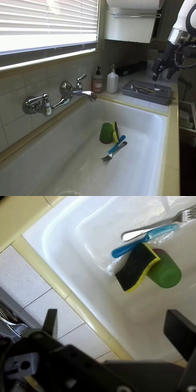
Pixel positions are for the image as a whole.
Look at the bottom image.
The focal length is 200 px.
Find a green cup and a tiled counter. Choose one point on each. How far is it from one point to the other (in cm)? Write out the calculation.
Green cup: pixel (166, 270), depth ≈ 45.5 cm
Tiled counter: pixel (16, 269), depth ≈ 36.2 cm
Offset in the image plane ≈ 31.5 cm
Depth offset = 45.5 − 36.2 = 9.3 cm
Total distance = √(offset in the image plane² + depth offset²) = √(31.5² + 9.3²) = 32.8 cm
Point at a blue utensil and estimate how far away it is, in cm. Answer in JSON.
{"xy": [127, 249], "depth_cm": 52.0}
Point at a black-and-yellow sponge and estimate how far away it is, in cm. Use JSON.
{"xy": [137, 267], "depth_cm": 49.9}
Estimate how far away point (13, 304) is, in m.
0.365
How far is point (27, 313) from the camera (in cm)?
39.8
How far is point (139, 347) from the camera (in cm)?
55.6
